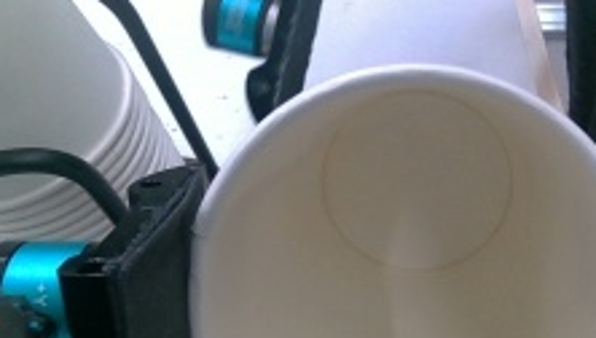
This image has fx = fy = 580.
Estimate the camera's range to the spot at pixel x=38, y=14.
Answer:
The spot at pixel x=38, y=14 is at a depth of 16.3 centimeters.
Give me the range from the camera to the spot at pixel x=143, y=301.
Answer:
The spot at pixel x=143, y=301 lies at roughly 7.7 centimeters from the camera.
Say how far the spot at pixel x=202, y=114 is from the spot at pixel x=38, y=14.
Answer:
The distance from the spot at pixel x=202, y=114 to the spot at pixel x=38, y=14 is 17.2 centimeters.
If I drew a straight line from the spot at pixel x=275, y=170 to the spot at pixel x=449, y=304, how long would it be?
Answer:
The real-world distance between the spot at pixel x=275, y=170 and the spot at pixel x=449, y=304 is approximately 5.7 centimeters.
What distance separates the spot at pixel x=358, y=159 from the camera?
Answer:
The range from the camera to the spot at pixel x=358, y=159 is 13.0 centimeters.
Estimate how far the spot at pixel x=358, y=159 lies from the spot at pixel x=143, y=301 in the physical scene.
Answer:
The straight-line distance between the spot at pixel x=143, y=301 and the spot at pixel x=358, y=159 is 6.5 centimeters.
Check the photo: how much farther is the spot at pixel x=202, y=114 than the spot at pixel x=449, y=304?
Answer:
From the camera, the spot at pixel x=202, y=114 is more distant than the spot at pixel x=449, y=304 by 20.5 centimeters.
